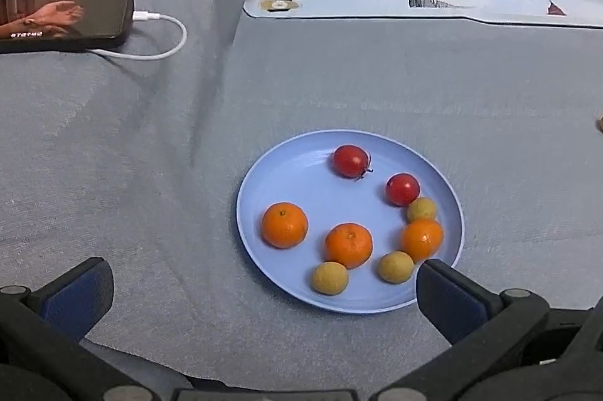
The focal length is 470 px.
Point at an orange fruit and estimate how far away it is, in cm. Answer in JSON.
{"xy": [349, 241], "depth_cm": 36.6}
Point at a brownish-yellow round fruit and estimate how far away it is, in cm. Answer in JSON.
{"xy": [328, 278], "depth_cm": 35.2}
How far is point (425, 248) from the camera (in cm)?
36.7
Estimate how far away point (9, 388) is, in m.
0.056
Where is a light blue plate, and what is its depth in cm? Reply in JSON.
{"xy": [293, 170], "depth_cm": 45.0}
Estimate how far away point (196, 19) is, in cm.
47.1
